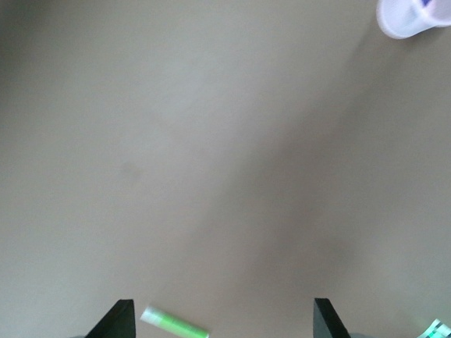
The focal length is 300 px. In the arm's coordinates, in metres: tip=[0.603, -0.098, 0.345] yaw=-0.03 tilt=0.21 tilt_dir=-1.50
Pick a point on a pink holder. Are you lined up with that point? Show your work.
Pink holder: at (423, 18)
Spot straight below the gripper: (232, 165)
Offset right in the picture ≈ 0.251 m
Offset up in the picture ≈ 0.203 m
Picture right, in the arm's axes = (cos(yaw), sin(yaw)) = (cos(-0.03), sin(-0.03)) = (1.000, -0.030)
Picture up, in the arm's axes = (-sin(yaw), cos(yaw)) = (0.030, 1.000)
Move = offset right * picture right + offset up * picture up = 0.251 * (1.000, -0.030) + 0.203 * (0.030, 1.000) = (0.257, 0.195) m
New position = tip + move = (0.603, -0.098) + (0.257, 0.195) = (0.860, 0.097) m
Length of the move = sqrt(0.257^2 + 0.195^2) = 0.323 m
Lined up (within 0.02 m)? 0.323 >= 0.02, so no
